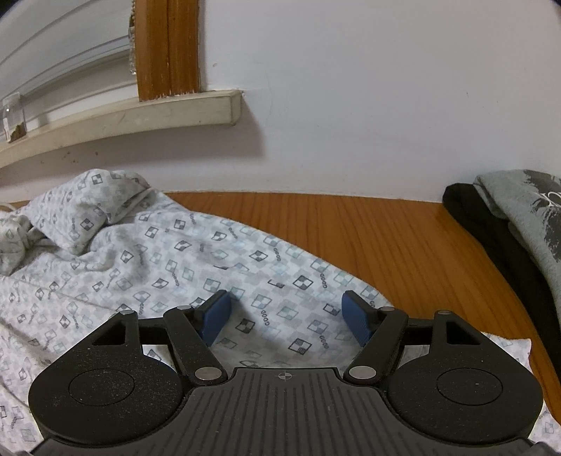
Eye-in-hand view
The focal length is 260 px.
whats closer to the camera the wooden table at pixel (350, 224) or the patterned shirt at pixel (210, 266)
The patterned shirt.

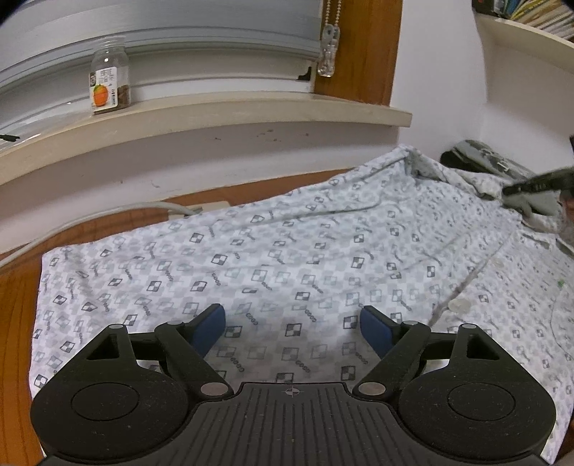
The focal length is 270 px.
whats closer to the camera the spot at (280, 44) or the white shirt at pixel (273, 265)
The white shirt at pixel (273, 265).

